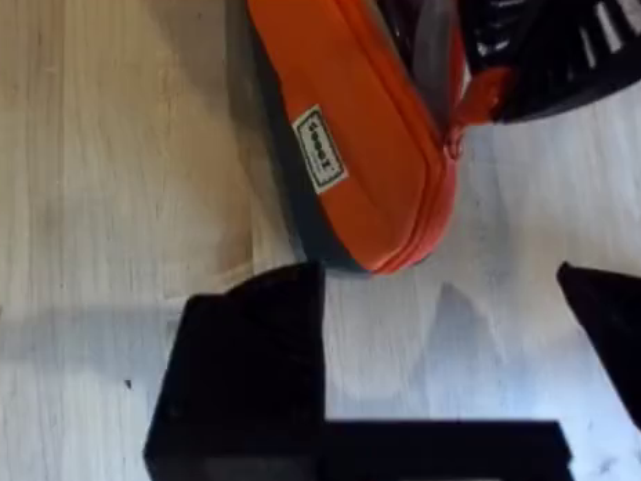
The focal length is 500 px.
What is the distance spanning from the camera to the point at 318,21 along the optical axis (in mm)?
232

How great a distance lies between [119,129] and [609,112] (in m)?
0.327

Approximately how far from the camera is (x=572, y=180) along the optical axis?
1.101 feet

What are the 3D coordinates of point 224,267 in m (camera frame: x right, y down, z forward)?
(-0.051, 0.014, 0.267)

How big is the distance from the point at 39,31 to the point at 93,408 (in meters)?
0.197

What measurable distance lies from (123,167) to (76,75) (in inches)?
2.21

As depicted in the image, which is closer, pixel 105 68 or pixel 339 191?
pixel 339 191

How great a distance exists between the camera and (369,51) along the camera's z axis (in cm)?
21.8

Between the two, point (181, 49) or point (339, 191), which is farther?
point (181, 49)

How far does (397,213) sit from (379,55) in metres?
0.068

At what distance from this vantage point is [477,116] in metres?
0.183

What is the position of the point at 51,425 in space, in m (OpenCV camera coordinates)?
(-0.123, 0.085, 0.232)

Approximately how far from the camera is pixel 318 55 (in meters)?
0.235

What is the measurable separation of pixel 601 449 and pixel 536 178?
0.171 meters

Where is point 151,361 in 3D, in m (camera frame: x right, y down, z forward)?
(-0.083, 0.059, 0.248)

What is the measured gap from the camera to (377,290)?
0.934 ft

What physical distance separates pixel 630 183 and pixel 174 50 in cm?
31.2

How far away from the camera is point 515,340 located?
0.299 m

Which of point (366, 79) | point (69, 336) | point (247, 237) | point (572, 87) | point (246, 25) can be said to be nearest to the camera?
point (572, 87)

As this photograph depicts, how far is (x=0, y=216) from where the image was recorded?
0.246m

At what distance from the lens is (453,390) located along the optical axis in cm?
28.3

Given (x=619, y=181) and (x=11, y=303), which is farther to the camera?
(x=619, y=181)

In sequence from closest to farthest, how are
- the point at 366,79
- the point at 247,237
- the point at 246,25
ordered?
the point at 366,79
the point at 247,237
the point at 246,25
